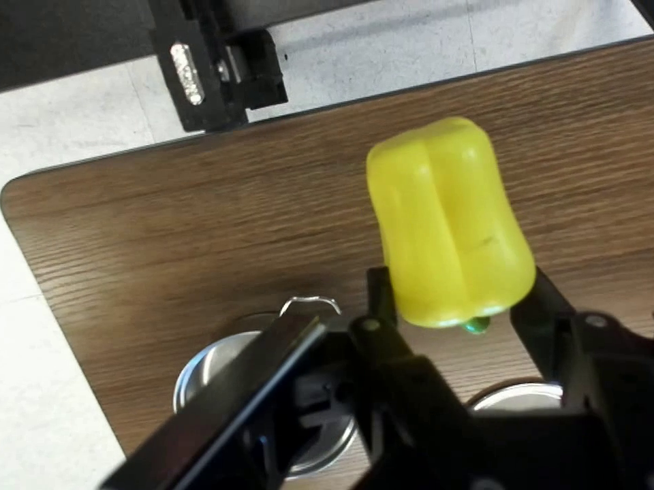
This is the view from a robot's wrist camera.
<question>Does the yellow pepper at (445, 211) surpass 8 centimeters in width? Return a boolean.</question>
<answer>false</answer>
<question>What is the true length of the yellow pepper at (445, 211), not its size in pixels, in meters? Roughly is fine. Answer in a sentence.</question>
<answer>The estimated length of the yellow pepper at (445, 211) is 0.07 meters.</answer>
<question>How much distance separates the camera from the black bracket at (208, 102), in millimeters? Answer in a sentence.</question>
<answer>The depth of the black bracket at (208, 102) is 216 millimeters.</answer>
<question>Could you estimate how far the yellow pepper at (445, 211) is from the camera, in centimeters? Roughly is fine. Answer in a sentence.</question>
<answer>The yellow pepper at (445, 211) sits 15 centimeters from the camera.</answer>
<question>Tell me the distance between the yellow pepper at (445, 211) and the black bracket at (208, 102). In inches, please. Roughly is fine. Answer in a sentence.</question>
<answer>In the real scene, the yellow pepper at (445, 211) and the black bracket at (208, 102) are separated by 5 inches, point to point.</answer>
